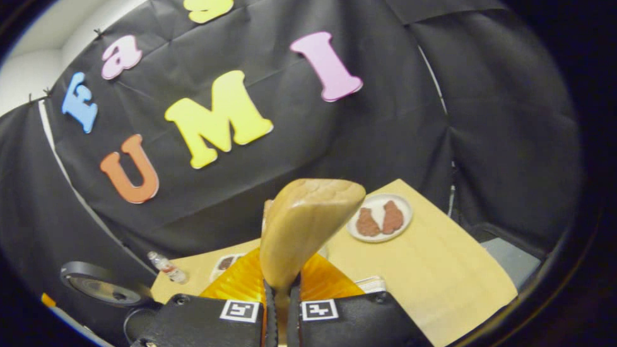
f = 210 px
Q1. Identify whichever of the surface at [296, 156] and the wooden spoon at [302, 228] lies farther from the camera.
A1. I'd go with the surface at [296, 156].

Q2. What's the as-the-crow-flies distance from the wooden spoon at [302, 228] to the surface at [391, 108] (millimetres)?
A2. About 771 millimetres.

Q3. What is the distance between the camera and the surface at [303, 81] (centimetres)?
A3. 63.8 centimetres.

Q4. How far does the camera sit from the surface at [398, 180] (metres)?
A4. It's roughly 0.698 metres from the lens.

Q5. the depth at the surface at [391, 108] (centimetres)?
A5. Roughly 70.1 centimetres.

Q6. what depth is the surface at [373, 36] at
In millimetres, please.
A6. Roughly 594 millimetres.

